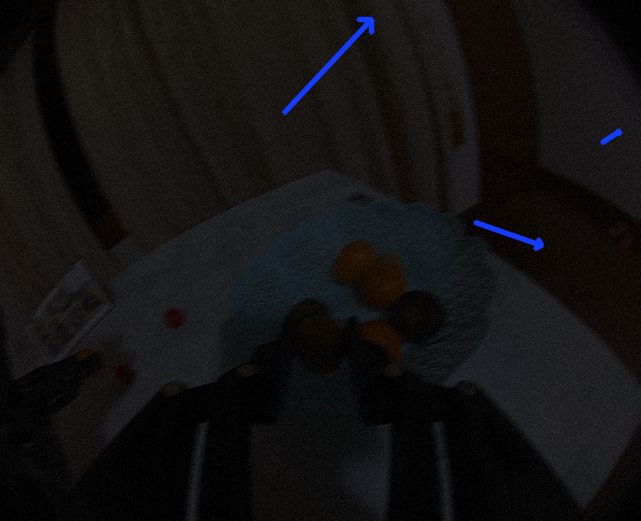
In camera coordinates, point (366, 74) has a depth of 0.597 meters.
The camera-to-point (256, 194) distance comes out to 0.795 meters.
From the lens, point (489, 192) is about 1.250 meters away.
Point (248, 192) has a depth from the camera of 0.775 meters.
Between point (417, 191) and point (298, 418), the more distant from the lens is point (417, 191).
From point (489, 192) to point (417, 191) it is 0.844 meters.
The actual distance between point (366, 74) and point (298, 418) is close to 0.849 meters.
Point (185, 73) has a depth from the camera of 0.490 meters.
